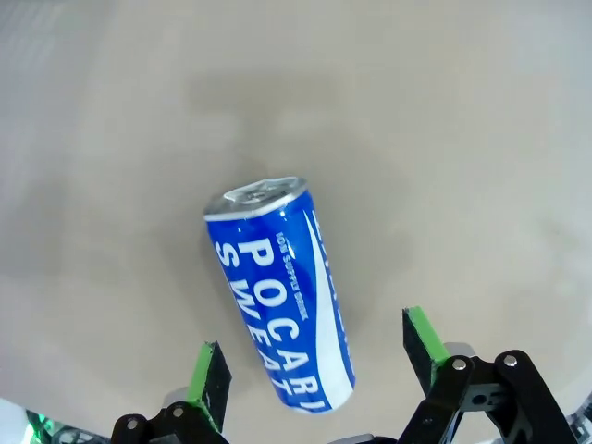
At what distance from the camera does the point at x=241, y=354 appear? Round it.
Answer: Roughly 9in
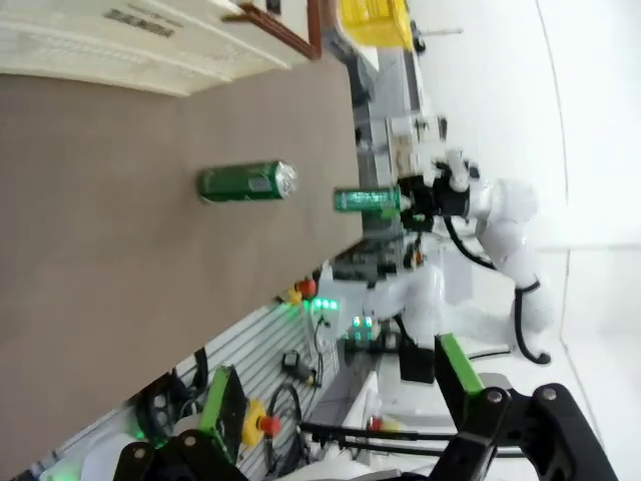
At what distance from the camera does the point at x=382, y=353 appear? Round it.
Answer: Roughly 163in
